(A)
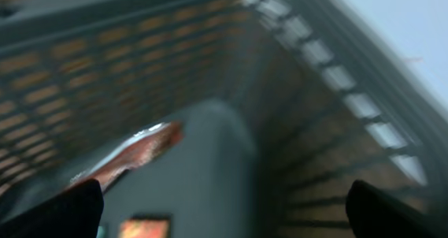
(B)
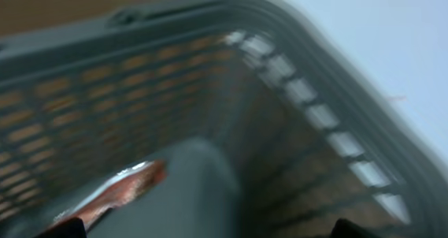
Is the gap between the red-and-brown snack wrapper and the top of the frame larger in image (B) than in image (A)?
yes
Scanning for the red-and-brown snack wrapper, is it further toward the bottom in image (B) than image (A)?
yes
